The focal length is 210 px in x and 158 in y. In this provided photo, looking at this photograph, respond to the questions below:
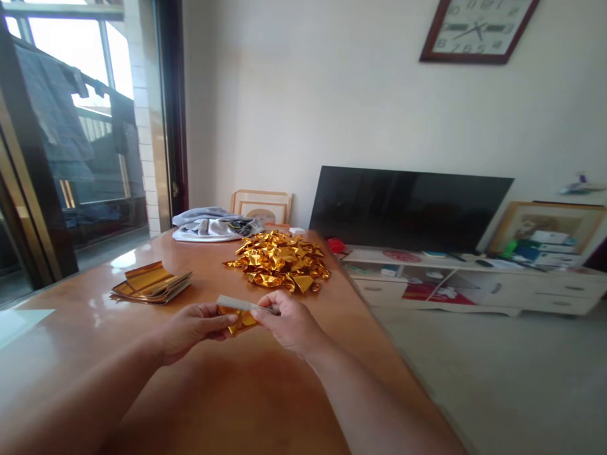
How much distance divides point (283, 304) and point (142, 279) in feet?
1.353

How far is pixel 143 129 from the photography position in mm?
1198

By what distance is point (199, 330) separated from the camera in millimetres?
279

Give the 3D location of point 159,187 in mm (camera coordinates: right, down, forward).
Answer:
(-1030, -387, 1361)

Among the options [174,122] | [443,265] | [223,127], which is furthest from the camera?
[443,265]

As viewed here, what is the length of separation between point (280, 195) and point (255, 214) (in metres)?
0.290

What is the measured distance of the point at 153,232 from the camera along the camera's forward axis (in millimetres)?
1531

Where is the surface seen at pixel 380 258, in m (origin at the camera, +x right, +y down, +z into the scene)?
(0.534, 0.295, 1.648)

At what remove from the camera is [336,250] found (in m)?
1.600

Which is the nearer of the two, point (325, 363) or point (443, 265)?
point (325, 363)

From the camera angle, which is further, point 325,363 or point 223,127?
point 223,127

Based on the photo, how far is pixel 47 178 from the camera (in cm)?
53.5

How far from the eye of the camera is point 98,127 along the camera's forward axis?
3087mm

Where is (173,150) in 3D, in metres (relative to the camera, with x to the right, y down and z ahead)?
(-0.834, -0.656, 1.239)

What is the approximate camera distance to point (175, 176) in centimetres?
132.2

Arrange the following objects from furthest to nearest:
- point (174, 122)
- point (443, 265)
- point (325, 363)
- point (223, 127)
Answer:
point (443, 265) → point (223, 127) → point (174, 122) → point (325, 363)

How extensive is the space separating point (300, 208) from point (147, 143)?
1.202 meters

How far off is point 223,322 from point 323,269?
0.448 m

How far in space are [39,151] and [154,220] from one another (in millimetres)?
1088

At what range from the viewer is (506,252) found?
6.811 feet

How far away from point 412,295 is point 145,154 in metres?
2.408

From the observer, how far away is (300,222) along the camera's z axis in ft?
5.557
